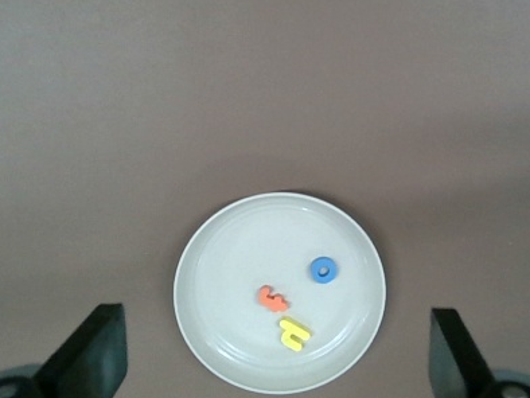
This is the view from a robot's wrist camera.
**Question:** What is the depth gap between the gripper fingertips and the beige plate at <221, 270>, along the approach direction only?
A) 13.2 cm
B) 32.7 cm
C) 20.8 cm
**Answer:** B

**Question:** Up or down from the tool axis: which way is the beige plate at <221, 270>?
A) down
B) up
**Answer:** A

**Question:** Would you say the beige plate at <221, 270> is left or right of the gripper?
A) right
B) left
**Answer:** B

